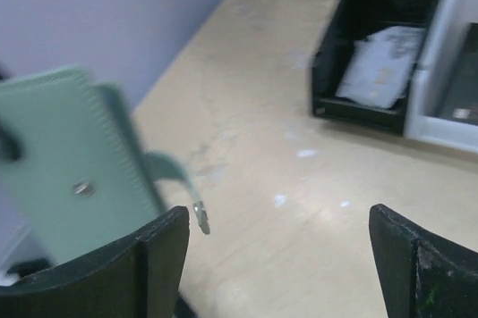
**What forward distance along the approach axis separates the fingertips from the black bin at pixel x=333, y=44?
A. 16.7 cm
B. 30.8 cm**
B

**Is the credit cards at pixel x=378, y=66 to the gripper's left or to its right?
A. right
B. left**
A

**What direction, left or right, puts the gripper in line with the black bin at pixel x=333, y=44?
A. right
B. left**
A

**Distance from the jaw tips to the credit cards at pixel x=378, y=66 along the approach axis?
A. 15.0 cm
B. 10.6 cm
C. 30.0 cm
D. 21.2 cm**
C

